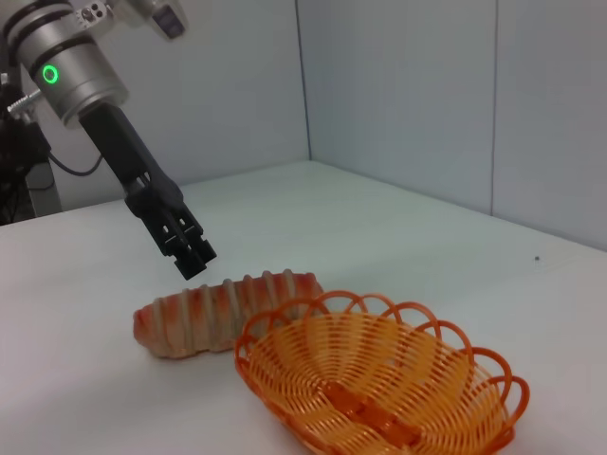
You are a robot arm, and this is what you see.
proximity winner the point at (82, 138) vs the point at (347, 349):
point at (347, 349)
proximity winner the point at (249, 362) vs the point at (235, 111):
point at (249, 362)
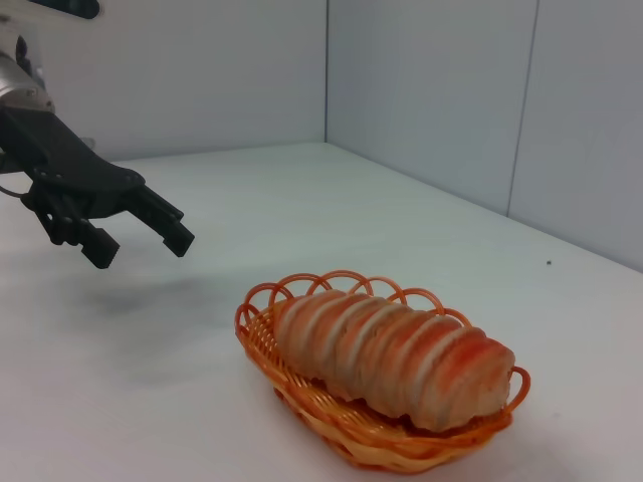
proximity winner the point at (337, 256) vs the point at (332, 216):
point at (337, 256)
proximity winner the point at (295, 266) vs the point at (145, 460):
point at (145, 460)
